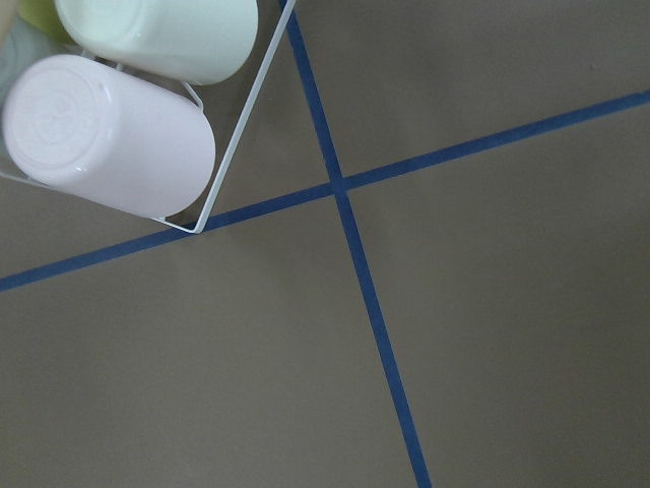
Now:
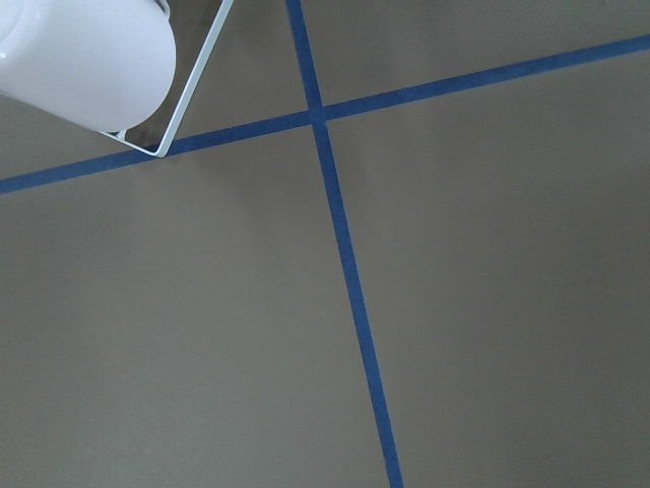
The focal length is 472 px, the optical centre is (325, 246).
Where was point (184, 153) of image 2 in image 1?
[219, 227]
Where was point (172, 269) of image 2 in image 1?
[211, 336]
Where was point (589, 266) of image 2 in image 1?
[608, 310]
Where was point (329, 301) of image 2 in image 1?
[361, 358]
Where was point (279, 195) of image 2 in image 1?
[308, 261]
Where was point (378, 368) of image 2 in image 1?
[412, 421]
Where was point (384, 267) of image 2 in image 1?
[411, 322]
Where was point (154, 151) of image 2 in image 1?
[192, 229]
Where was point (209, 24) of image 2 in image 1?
[237, 113]
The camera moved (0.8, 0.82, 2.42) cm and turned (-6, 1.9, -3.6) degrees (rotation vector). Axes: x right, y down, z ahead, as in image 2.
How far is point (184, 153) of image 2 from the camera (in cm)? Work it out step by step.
In image 1: (219, 227)
Lens distortion: small
With the camera's turn undone = (219, 227) rotated by (6, -1.9, 3.6) degrees = (204, 169)
Disparity in x = 204 - 184 = 20 px
Pixels from centre = 204 - 325 = -121 px
Depth = (focal length * move right - pixels from centre * move ahead) / disparity = (472 * 0.8 - (-121) * 2.42) / 20 = (377.6 - (-292.82)) / 20 = 670.42 / 20 = 33.5 cm
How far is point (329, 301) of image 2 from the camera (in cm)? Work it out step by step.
In image 1: (361, 358)
Lens distortion: small
With the camera's turn undone = (361, 358) rotated by (6, -1.9, 3.6) degrees = (339, 308)
Disparity in x = 339 - 329 = 10 px
Pixels from centre = 339 - 325 = 14 px
Depth = (focal length * move right - pixels from centre * move ahead) / disparity = (472 * 0.8 - 14 * 2.42) / 10 = (377.6 - 33.88) / 10 = 343.72 / 10 = 34.4 cm
